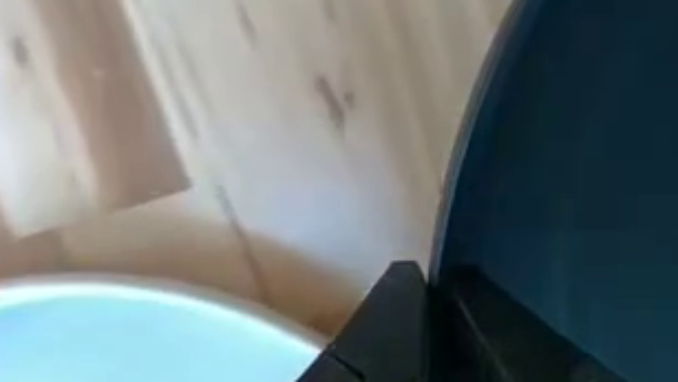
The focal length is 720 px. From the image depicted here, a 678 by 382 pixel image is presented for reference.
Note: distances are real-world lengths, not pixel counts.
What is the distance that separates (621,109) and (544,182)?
18 millimetres

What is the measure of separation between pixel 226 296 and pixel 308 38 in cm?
6.3

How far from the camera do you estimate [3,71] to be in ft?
0.534

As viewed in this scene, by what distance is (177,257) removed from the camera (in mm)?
175

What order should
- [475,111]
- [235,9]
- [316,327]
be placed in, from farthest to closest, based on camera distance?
[316,327] > [235,9] > [475,111]

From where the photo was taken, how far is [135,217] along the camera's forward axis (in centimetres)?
17.2

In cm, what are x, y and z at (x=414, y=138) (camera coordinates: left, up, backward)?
(-1.8, 1.2, -16.6)

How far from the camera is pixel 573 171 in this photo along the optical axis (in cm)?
11.3

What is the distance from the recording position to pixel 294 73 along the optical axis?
0.532 feet

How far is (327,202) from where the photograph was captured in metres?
0.171

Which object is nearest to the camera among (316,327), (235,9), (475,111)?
(475,111)

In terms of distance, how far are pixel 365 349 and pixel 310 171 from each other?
9.6 cm

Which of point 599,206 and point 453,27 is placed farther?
point 453,27

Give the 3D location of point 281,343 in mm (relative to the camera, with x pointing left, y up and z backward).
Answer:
(13, -35, -165)

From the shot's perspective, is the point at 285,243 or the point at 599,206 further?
the point at 285,243

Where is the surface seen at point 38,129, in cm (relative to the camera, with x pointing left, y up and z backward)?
(6.8, 1.4, -16.6)

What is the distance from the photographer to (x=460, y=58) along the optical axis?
0.161 m

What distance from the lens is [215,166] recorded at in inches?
6.64

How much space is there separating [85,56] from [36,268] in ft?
0.176

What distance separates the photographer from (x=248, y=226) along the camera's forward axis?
0.567 feet

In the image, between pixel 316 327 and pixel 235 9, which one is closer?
pixel 235 9

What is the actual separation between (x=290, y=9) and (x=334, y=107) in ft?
0.078

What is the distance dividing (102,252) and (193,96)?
4.5 centimetres
